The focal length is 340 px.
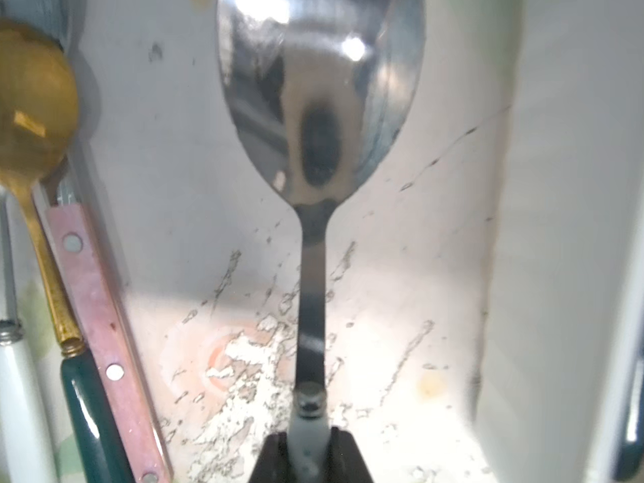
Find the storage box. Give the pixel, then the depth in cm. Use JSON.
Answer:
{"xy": [568, 234], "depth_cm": 9.1}

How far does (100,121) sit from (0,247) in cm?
5.1

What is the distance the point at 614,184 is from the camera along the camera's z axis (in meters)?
0.077

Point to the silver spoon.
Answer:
(318, 65)

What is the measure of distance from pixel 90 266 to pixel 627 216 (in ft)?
0.491

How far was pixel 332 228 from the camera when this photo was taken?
13.2 centimetres

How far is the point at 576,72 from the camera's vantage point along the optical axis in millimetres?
90

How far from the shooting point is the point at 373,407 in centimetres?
15.1

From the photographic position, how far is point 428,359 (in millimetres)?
150

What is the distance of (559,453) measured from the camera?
0.302 feet

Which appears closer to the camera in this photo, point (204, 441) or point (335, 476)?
point (335, 476)

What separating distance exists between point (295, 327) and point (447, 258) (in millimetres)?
68

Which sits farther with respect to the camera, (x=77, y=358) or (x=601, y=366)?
(x=77, y=358)

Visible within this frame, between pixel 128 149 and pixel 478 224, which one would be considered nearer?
pixel 128 149

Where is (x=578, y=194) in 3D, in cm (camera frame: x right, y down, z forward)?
(6.4, -1.1, 8.8)

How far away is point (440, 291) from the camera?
14.4 centimetres

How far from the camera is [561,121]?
0.095 m

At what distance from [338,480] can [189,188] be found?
0.319ft

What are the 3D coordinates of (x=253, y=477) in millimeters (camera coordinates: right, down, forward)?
(-15, 48, 74)
